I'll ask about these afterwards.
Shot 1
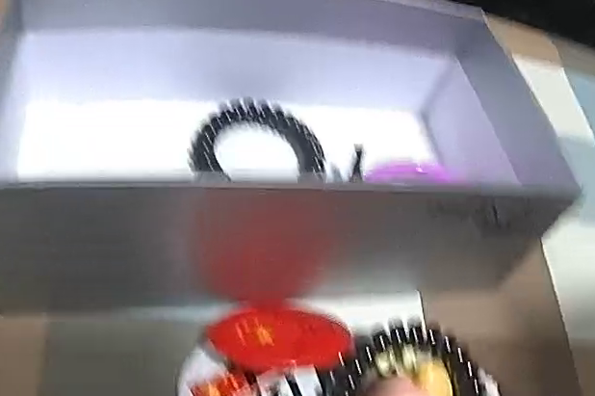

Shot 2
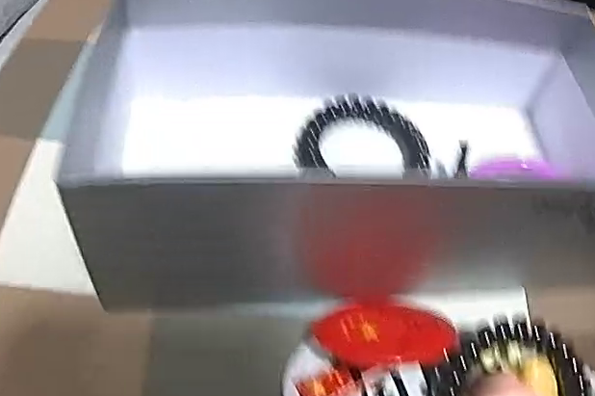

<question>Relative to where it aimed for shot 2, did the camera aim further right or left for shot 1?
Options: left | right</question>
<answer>right</answer>
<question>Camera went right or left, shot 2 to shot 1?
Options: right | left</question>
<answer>right</answer>
